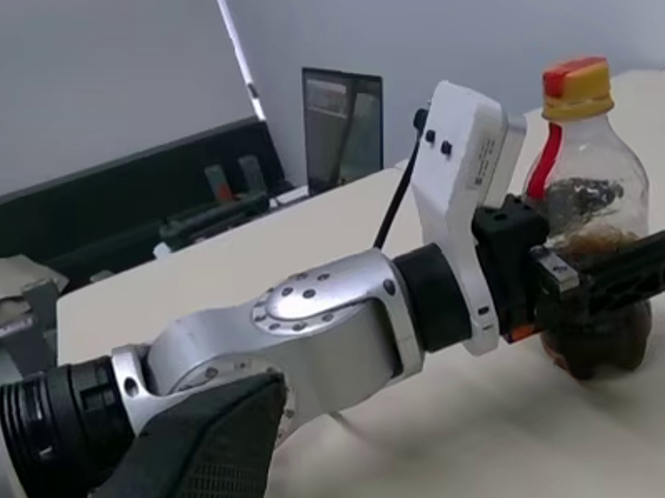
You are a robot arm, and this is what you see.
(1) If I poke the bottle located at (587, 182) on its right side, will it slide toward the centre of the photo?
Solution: yes
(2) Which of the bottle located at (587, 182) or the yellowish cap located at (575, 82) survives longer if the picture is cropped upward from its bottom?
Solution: the yellowish cap
